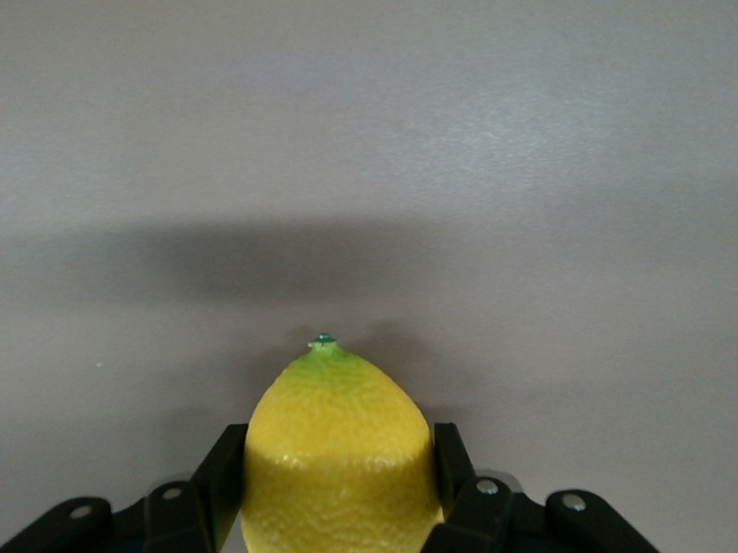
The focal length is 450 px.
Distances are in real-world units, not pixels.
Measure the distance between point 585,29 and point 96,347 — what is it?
210mm

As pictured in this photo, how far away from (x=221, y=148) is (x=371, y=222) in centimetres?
5.9

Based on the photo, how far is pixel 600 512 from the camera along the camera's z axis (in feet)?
0.33

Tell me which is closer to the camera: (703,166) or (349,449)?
(349,449)

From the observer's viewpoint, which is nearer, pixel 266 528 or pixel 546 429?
pixel 266 528

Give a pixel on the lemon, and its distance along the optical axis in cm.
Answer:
(339, 438), 11.9 cm

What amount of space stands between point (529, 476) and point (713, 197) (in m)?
0.12

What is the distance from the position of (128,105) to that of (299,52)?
0.06m

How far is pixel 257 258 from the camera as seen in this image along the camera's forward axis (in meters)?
0.16

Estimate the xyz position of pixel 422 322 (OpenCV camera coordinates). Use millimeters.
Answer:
(19, 16, 166)

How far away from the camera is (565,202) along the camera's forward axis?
159mm

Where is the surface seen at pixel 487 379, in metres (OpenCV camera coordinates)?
(0.044, 0.038, 0.169)

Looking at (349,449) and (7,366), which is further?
(7,366)

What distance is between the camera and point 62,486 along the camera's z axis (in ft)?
0.58

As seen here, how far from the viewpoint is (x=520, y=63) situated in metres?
0.15

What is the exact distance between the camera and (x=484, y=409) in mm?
171

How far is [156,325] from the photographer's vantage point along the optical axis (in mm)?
167

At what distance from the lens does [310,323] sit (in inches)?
6.55
